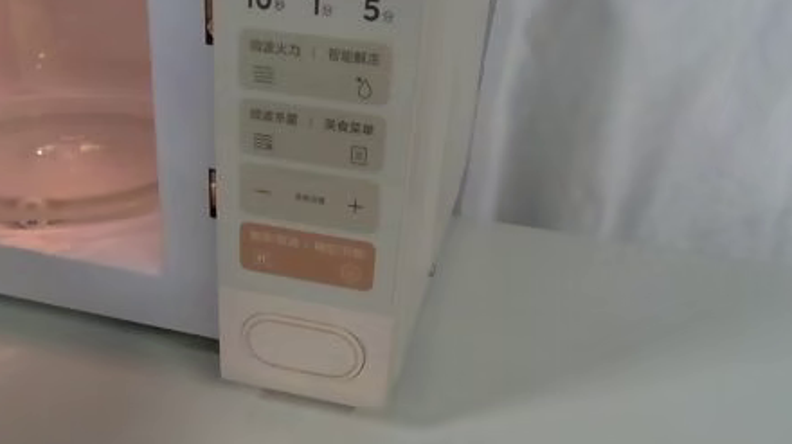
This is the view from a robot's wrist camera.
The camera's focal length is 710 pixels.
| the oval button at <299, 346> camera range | 321 mm |
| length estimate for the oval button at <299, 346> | 56 mm |
